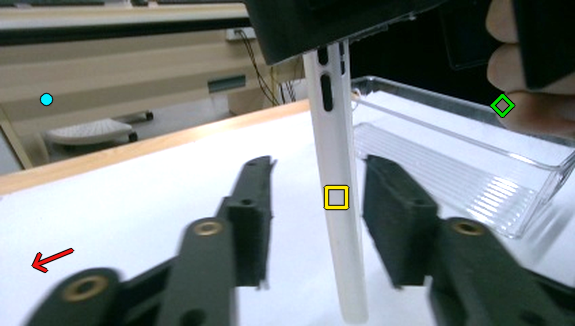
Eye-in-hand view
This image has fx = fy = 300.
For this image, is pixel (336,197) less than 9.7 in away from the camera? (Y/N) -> Y
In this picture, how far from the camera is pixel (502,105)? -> About 4.4 in.
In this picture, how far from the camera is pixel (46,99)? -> 44.2 in from the camera.
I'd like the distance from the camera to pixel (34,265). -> I'd estimate 9.0 in.
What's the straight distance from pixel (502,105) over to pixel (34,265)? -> About 12.6 in.
